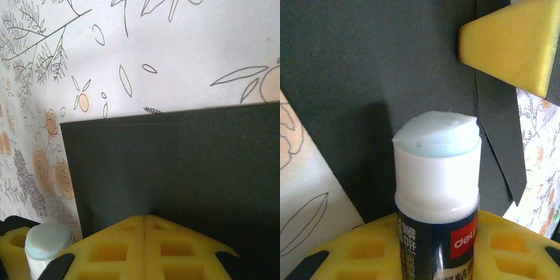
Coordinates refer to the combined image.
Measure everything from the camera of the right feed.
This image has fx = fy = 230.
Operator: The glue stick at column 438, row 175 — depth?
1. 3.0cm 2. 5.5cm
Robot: 2
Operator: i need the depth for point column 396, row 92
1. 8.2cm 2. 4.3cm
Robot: 1
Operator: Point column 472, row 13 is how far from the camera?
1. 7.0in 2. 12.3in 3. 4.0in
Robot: 3
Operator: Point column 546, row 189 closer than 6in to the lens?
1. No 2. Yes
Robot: 1
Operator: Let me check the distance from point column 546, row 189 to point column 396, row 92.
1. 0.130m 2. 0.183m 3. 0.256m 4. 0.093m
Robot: 3
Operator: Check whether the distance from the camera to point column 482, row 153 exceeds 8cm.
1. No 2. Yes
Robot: 2
